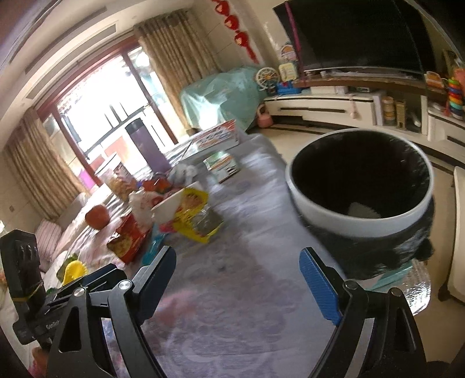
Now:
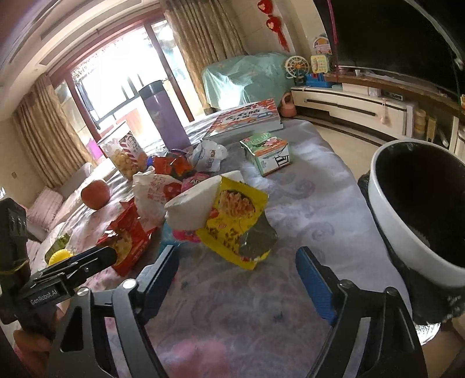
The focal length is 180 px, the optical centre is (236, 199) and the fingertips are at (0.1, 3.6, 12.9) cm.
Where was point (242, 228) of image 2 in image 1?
[195, 215]
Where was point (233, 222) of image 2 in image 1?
[190, 212]
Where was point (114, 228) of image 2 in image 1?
[119, 232]
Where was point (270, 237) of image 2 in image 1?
[212, 218]
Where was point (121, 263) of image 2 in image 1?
[125, 254]
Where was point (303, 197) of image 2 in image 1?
[241, 193]
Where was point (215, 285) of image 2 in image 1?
[185, 256]
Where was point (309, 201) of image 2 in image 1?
[244, 194]
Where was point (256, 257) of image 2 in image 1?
[208, 233]
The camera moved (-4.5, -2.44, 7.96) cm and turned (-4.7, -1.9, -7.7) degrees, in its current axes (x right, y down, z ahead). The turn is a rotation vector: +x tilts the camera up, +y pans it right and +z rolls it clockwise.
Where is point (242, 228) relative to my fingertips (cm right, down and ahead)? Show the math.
Match in image 1: (195, 215)
Lens distortion: small
Corrected for the turn = (195, 215) rotated by (4.7, 1.9, 7.7) degrees = (201, 195)
Disparity in x = 201 - 242 = -41 px
Pixels from centre = 201 - 236 = -35 px
Depth = (focal length * move right - pixels from centre * move ahead) / disparity = (180 * (-4.5) - (-35) * 7.96) / (-41) = (-810 - (-278.6)) / (-41) = -531.4 / (-41) = 13.0 cm
Right of the camera = (x - centre x) * depth / focal length = (242 - 236) * 13.0 / 180 = 0.4 cm
Down from the camera = (y - centre y) * depth / focal length = (228 - 199) * 13.0 / 180 = 2.1 cm
From the fingertips = (right, down, depth) - fingertips = (0.4, 2.1, 13.0) - (0.1, 3.6, 12.9) = (0.3, -1.5, 0.1) cm
Between the fingers? maybe
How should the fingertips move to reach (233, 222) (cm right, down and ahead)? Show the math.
Match in image 1: (190, 212)
Lens distortion: small
Corrected for the turn = (190, 212) rotated by (4.7, 1.9, 7.7) degrees = (196, 191)
Disparity in x = 196 - 233 = -37 px
Pixels from centre = 196 - 236 = -40 px
Depth = (focal length * move right - pixels from centre * move ahead) / disparity = (180 * (-4.5) - (-40) * 7.96) / (-37) = (-810 - (-318.4)) / (-37) = -491.6 / (-37) = 13.3 cm
Right of the camera = (x - centre x) * depth / focal length = (233 - 236) * 13.3 / 180 = -0.2 cm
Down from the camera = (y - centre y) * depth / focal length = (222 - 199) * 13.3 / 180 = 1.7 cm
From the fingertips = (right, down, depth) - fingertips = (-0.2, 1.7, 13.3) - (0.1, 3.6, 12.9) = (-0.3, -1.9, 0.4) cm
Between the fingers? maybe
